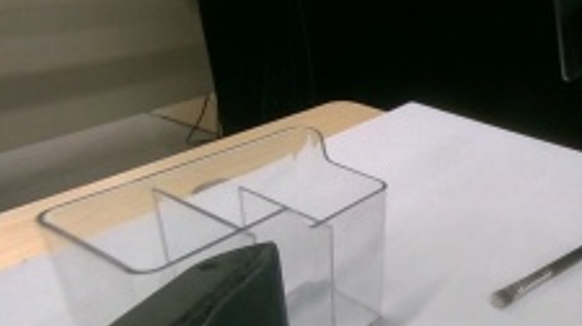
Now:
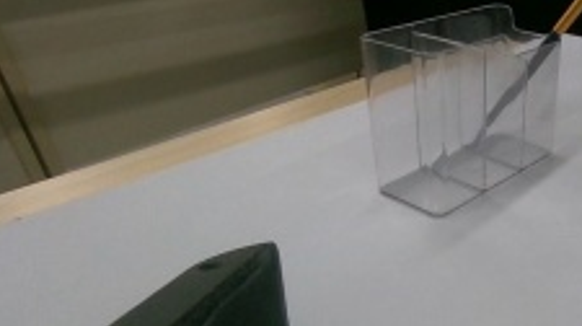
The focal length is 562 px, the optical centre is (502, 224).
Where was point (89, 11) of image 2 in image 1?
out of view
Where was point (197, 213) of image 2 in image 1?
out of view
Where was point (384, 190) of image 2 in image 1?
out of view
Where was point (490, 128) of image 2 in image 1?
out of view
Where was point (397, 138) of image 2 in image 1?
out of view
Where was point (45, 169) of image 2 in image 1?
out of view
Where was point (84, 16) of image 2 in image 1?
out of view
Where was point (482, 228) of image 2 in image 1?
out of view
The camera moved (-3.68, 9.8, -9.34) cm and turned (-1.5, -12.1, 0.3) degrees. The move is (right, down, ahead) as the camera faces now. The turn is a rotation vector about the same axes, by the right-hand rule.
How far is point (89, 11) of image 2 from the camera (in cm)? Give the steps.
Same point in image 1: out of view, so can't triangulate
Depth by eye: about 123.6 cm
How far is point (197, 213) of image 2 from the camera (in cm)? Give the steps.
Same point in image 1: out of view, so can't triangulate
Depth by eye: about 34.2 cm
